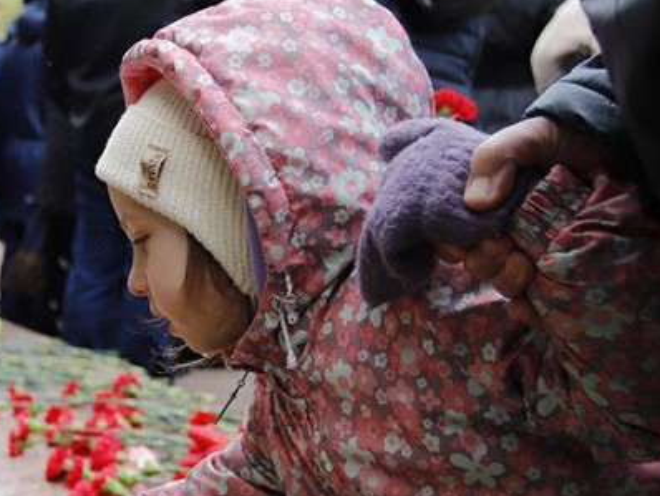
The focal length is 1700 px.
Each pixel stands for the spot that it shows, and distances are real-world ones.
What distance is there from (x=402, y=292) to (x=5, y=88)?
25.2ft

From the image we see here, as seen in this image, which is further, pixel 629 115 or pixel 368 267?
pixel 368 267

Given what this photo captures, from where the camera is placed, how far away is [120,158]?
2.18m

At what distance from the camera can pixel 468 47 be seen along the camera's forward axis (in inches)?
187

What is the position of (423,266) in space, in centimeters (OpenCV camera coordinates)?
(9, 2, 160)

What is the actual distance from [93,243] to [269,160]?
15.1 ft

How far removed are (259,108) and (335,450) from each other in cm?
41

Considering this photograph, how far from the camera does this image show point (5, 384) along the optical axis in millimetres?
5682

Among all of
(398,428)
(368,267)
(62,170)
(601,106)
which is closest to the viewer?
(601,106)

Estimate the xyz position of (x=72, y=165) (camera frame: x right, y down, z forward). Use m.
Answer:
(-1.07, -0.35, 7.03)

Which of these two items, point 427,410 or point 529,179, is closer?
point 529,179

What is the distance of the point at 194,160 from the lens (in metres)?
2.12

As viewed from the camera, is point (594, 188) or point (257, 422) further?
point (257, 422)

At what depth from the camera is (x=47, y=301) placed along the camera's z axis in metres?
7.93

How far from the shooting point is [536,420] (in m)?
1.86

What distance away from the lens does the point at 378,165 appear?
205 cm

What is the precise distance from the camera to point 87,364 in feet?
19.9

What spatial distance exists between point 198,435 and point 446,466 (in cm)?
244

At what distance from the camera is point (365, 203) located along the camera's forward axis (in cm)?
203

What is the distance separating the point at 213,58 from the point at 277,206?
0.21m

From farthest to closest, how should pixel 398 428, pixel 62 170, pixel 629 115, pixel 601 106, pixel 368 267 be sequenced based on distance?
pixel 62 170
pixel 398 428
pixel 368 267
pixel 601 106
pixel 629 115

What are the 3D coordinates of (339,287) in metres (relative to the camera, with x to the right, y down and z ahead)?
(0.01, 0.05, 2.04)

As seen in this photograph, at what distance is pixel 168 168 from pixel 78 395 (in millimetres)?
3398
